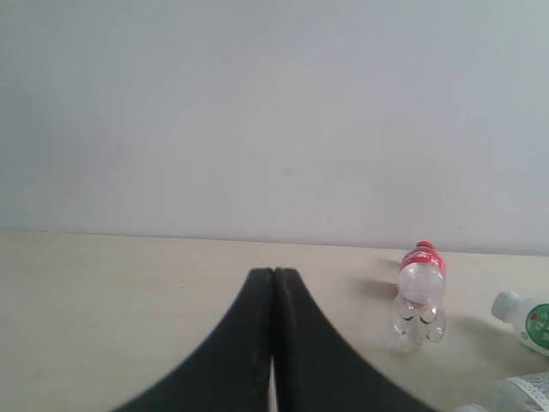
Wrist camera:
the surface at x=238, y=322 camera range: 0.086 meters
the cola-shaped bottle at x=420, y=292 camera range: 0.489 meters
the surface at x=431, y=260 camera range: 0.551 meters
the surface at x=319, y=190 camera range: 0.720 meters
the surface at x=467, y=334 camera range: 0.533 meters
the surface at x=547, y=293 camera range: 0.661 meters
